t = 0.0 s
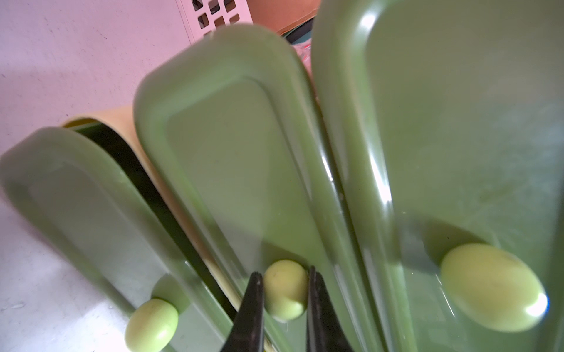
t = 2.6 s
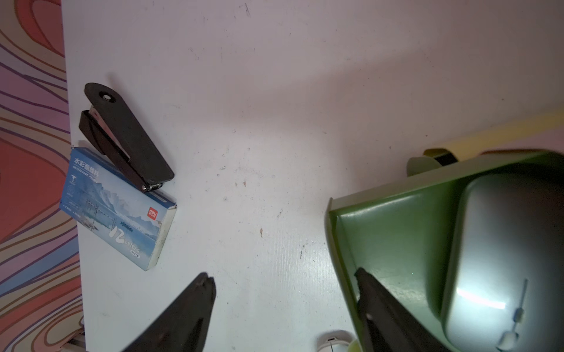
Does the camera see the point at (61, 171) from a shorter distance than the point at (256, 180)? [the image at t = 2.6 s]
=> No.
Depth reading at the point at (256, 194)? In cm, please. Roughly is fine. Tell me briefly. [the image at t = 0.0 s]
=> Depth: 8 cm.
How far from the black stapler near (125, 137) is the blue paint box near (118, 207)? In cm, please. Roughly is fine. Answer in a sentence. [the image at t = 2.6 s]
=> They're about 10 cm apart.
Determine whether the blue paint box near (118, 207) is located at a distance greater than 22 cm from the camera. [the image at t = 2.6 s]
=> Yes.
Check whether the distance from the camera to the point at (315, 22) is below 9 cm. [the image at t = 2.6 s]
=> No.
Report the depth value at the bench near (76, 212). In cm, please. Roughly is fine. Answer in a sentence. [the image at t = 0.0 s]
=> The camera is 9 cm from the bench near (76, 212).
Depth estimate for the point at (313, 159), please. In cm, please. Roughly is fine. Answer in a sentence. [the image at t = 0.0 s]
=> I'd estimate 6 cm.
